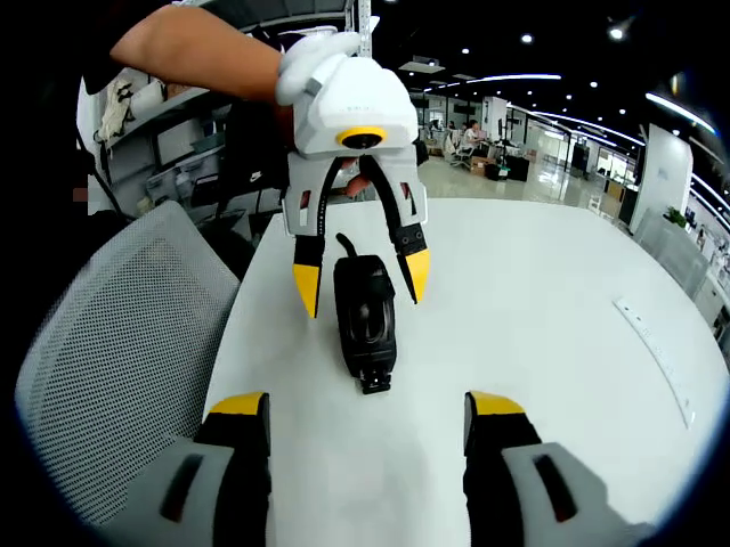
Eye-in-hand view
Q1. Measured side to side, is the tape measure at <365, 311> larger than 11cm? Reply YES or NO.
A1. NO

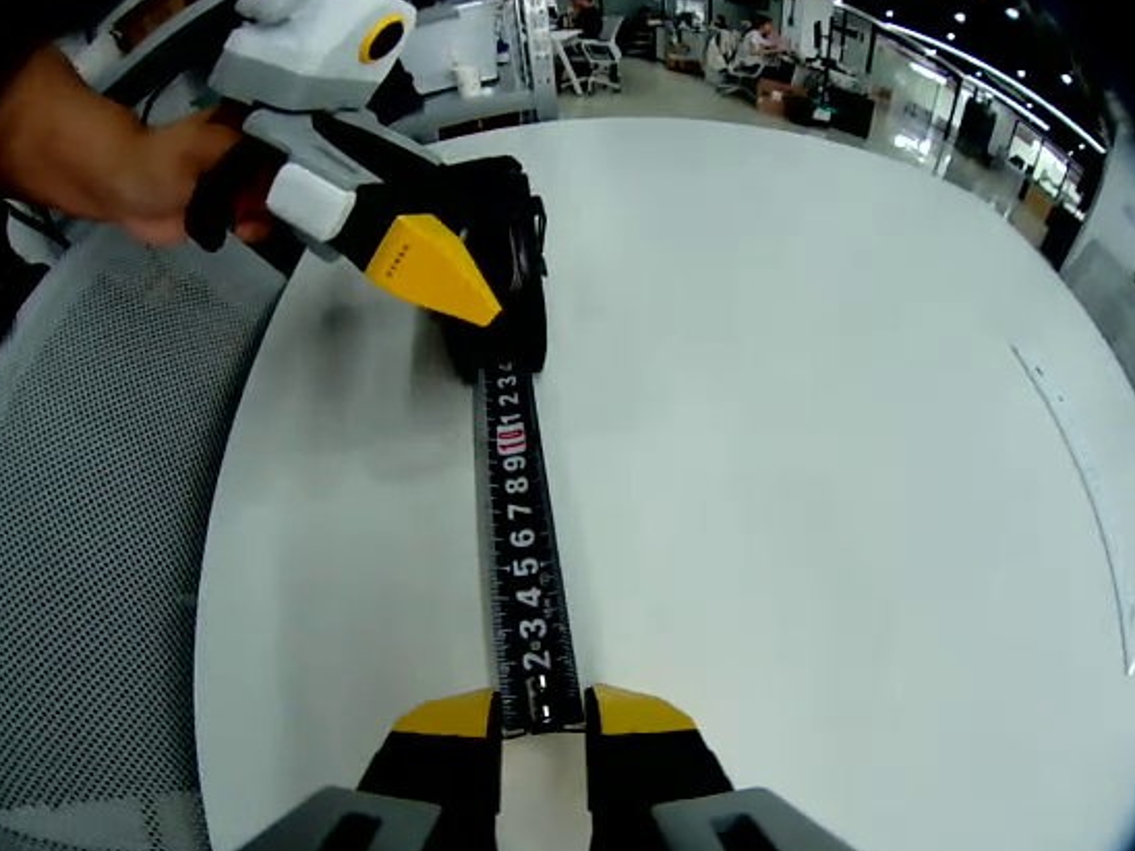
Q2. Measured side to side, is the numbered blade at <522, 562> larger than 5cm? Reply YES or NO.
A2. NO

